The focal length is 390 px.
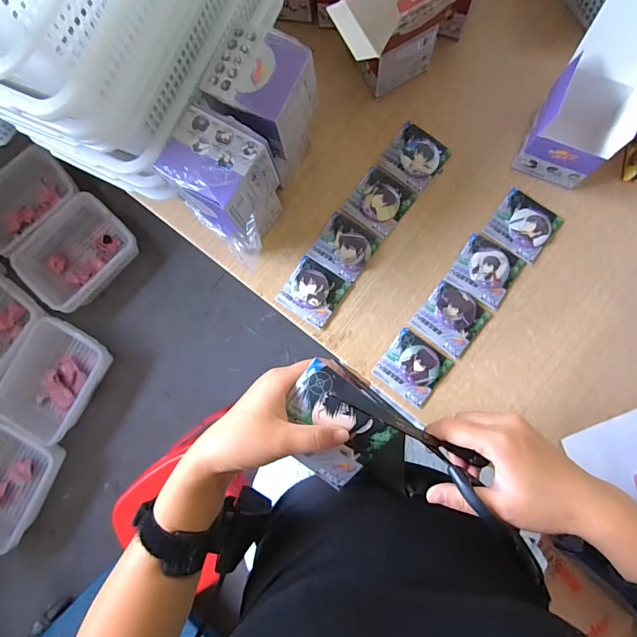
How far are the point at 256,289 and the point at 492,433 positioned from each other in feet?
1.34

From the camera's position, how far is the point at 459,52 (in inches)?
24.03

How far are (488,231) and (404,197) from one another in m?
0.13

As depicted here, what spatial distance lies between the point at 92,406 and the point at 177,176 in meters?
1.17

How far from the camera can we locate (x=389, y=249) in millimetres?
590

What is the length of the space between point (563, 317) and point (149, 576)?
1.885 ft

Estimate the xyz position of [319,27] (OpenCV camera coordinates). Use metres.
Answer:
(0.002, -0.469, 0.632)

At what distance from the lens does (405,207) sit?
1.944 ft

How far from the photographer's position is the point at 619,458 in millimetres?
525

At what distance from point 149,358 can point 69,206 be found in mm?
589

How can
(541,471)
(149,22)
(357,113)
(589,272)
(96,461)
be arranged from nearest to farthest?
(541,471), (149,22), (589,272), (357,113), (96,461)

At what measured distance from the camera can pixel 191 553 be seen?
0.29 meters

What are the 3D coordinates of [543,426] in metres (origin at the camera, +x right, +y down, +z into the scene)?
(0.311, 0.148, 0.540)

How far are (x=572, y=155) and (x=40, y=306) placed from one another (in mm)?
1482

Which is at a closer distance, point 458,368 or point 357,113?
point 458,368

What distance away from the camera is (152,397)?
135.0 cm

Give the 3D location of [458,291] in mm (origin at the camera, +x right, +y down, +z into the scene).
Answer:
(203, -38, 566)

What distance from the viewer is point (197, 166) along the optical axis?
432 mm

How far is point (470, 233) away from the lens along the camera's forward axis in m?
0.58

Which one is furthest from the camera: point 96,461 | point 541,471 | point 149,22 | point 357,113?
point 96,461

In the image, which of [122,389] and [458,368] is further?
[122,389]

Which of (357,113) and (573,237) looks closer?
(573,237)

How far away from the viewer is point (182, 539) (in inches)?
11.41
